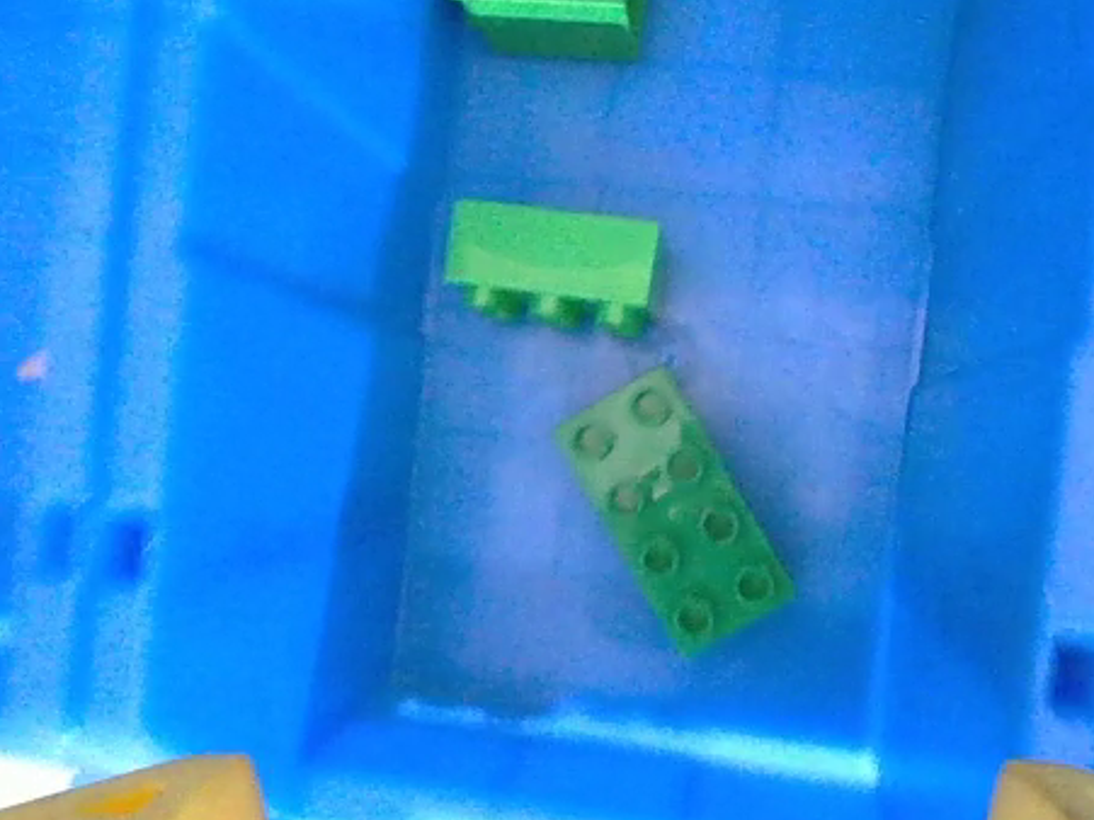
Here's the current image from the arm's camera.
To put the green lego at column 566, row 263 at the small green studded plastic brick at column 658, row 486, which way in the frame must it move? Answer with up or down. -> down
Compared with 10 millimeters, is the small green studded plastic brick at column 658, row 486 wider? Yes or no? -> yes
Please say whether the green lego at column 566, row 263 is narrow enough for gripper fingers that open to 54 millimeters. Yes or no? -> yes
